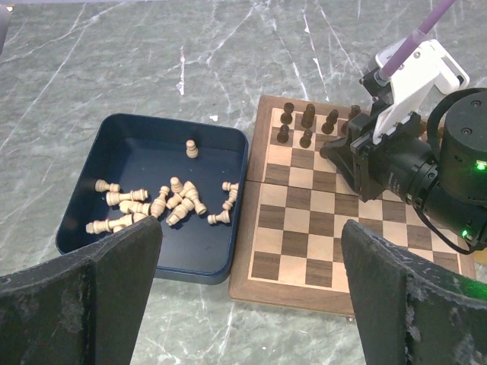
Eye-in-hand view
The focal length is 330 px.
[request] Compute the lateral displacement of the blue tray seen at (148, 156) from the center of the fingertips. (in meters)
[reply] About 0.155 meters left.
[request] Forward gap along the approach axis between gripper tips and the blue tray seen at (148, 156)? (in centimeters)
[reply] Around 23.3 centimeters forward.
